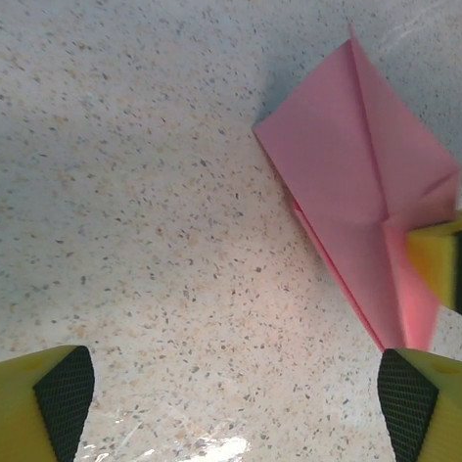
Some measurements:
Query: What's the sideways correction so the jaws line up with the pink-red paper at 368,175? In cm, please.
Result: right by 7.8
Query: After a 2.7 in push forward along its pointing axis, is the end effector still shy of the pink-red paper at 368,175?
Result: Yes
